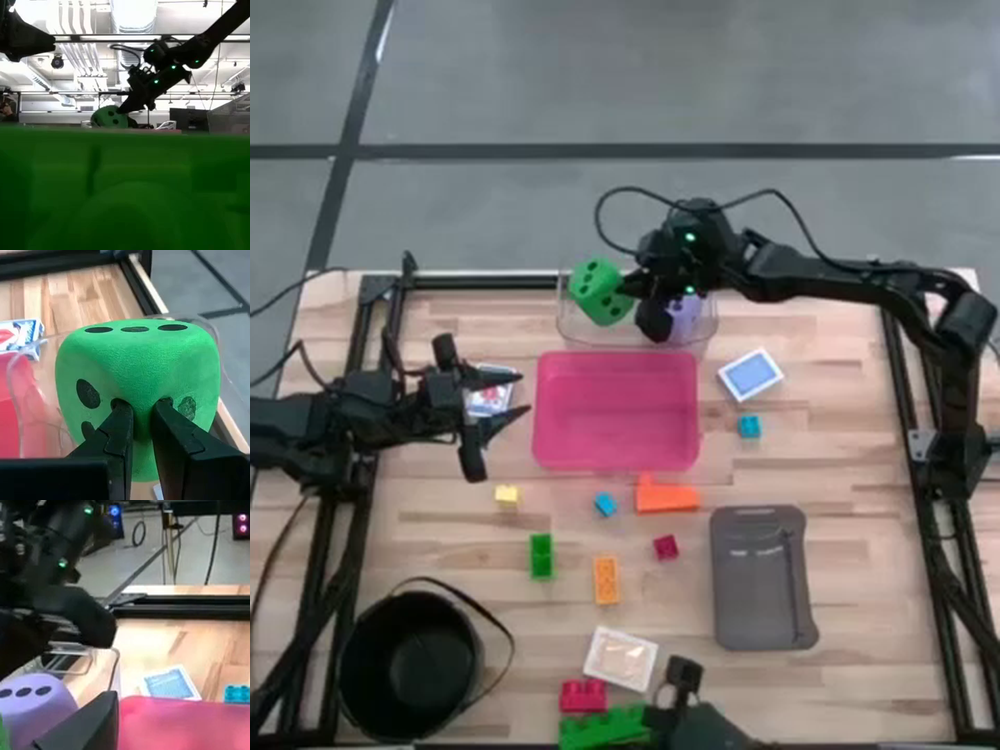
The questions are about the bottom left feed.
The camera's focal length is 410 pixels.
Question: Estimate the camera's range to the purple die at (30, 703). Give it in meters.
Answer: roughly 0.409 m

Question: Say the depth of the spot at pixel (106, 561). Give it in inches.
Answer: roughly 171.8 in

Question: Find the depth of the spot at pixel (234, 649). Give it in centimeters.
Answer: roughly 61.0 cm

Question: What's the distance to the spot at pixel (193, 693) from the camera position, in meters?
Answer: roughly 0.490 m

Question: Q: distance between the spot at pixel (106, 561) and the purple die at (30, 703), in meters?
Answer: roughly 4.025 m

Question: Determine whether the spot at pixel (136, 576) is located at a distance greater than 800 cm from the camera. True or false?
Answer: false

